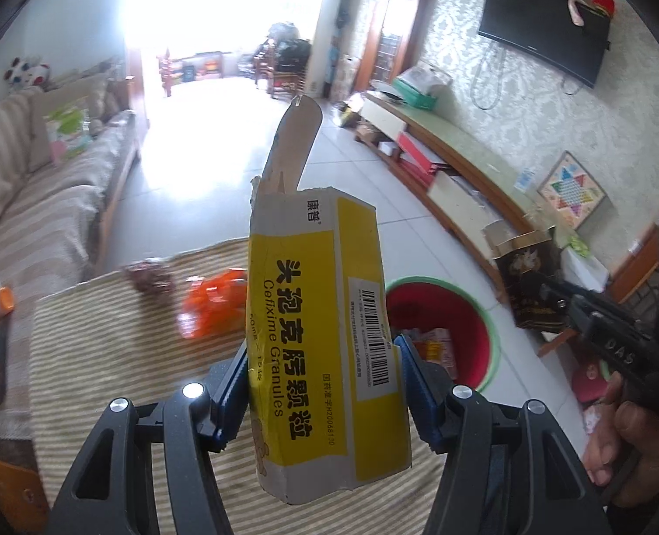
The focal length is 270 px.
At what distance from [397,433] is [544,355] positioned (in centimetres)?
125.3

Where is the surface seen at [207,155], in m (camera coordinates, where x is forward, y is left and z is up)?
(1.450, 0.762, 0.702)

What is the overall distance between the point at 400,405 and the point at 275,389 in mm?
47

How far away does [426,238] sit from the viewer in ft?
4.043

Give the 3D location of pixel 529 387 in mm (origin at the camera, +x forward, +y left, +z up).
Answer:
(784, -811, -479)

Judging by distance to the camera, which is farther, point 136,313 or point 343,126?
point 343,126

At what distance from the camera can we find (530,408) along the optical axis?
0.057 m

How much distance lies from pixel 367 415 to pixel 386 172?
1.683m

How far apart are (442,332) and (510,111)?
136.5 centimetres

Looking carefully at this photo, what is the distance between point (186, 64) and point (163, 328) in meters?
4.440

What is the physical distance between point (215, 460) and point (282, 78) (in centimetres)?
304.1

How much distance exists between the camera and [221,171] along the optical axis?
134.1 centimetres

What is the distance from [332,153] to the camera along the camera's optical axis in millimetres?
1651

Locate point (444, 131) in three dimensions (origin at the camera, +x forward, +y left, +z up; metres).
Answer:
(1.260, -0.641, 0.760)

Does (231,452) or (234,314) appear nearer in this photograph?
(231,452)

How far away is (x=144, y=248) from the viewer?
92.3 centimetres

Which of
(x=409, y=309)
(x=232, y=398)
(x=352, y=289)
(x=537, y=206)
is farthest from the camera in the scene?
(x=537, y=206)

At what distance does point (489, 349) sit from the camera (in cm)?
39.8

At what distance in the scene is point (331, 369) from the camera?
0.085 metres

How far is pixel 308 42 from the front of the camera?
2049 millimetres

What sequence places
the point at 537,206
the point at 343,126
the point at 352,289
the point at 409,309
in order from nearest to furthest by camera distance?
the point at 352,289 < the point at 409,309 < the point at 537,206 < the point at 343,126

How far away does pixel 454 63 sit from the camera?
3.992ft

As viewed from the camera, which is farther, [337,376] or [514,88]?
[514,88]
